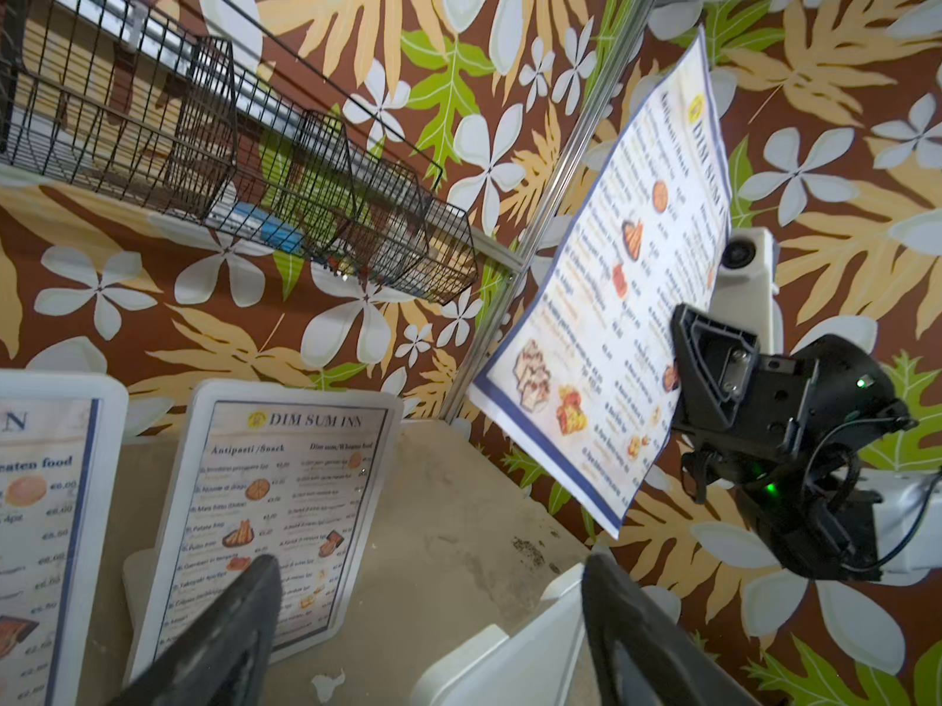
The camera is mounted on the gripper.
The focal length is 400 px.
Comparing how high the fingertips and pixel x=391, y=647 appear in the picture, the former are higher.
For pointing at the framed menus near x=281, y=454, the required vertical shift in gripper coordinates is down.
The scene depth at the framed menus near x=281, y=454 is 28.1 centimeters.
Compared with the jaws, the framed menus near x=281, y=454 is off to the left.
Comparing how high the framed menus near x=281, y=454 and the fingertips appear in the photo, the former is higher.
